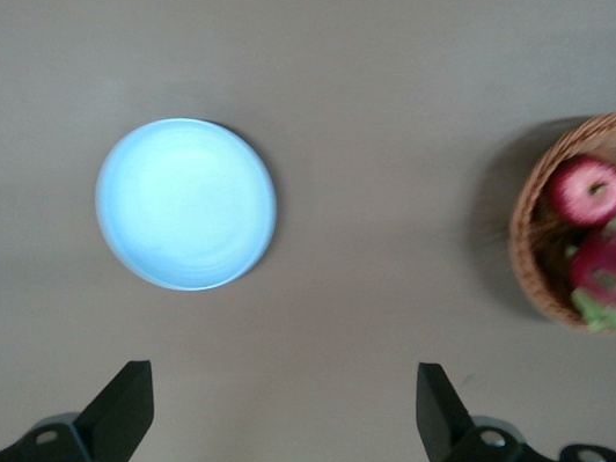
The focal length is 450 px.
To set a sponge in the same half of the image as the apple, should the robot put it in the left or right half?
right
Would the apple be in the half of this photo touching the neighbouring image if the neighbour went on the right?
yes
